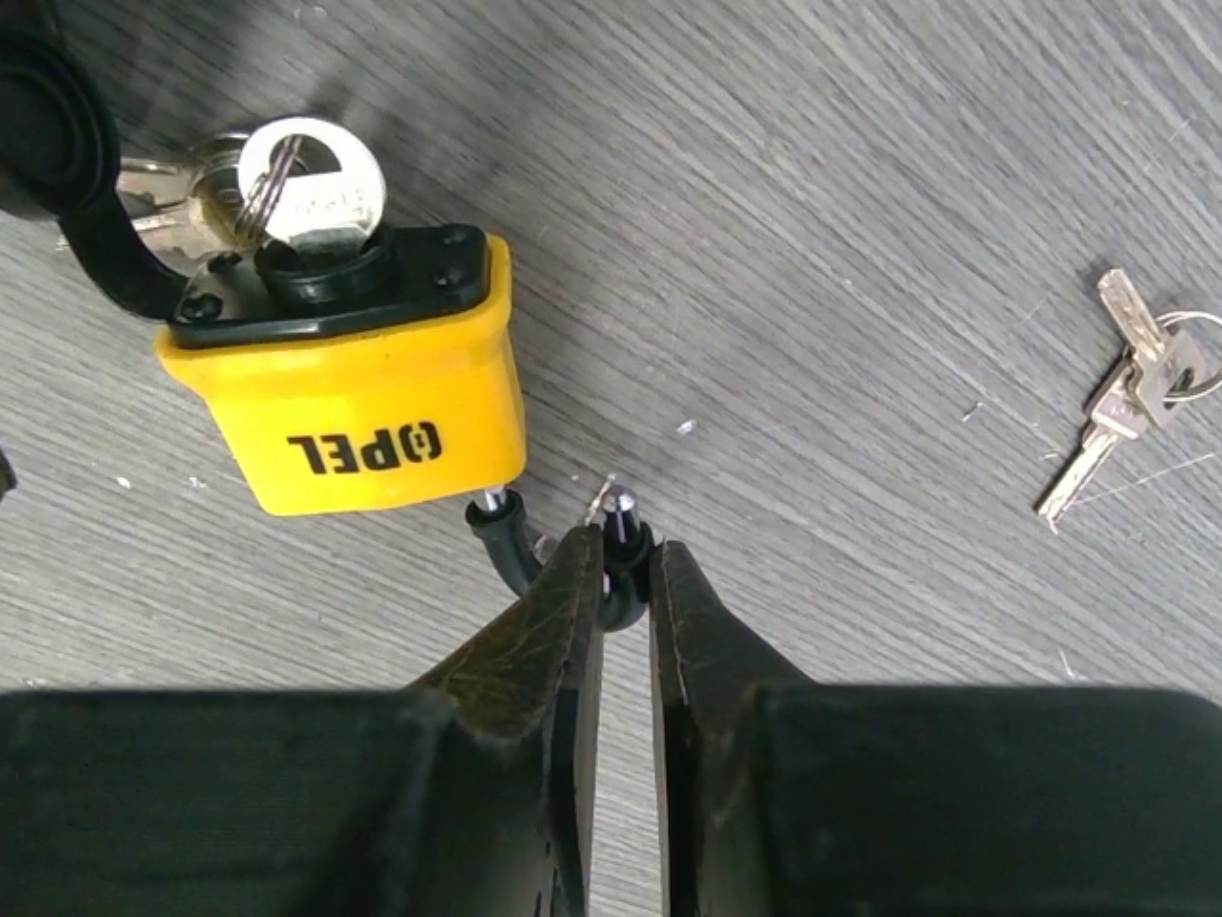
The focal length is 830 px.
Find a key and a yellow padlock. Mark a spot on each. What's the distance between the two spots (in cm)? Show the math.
Key: at (1119, 421), depth ~ 18.4 cm
Yellow padlock: at (373, 419), depth ~ 12.0 cm
Gap in the image plane ~ 14.6 cm
Depth gap = 18.4 - 12.0 = 6.4 cm
Straight-line distance = sqrt(gap in the image plane**2 + depth gap**2) = sqrt(14.6**2 + 6.4**2) = 15.9 cm
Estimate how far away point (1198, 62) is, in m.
0.16
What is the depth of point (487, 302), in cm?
11.6
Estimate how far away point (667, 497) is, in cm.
17.1
